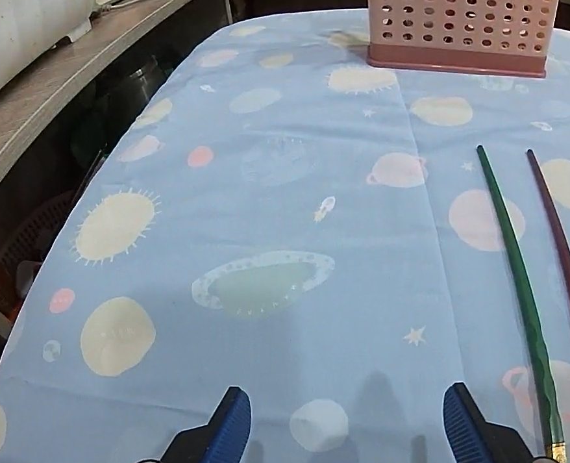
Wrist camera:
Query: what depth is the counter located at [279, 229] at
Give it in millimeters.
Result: It's about 230 millimeters away.
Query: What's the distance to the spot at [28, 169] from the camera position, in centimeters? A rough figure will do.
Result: Looks like 63 centimeters.
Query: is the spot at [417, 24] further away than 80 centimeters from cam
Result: No.
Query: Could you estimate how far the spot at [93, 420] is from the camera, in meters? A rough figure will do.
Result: The camera is 0.17 meters from the spot at [93, 420].
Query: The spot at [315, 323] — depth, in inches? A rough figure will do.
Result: Somewhere near 7 inches.
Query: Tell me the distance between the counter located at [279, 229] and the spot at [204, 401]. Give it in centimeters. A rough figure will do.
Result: approx 10 centimeters
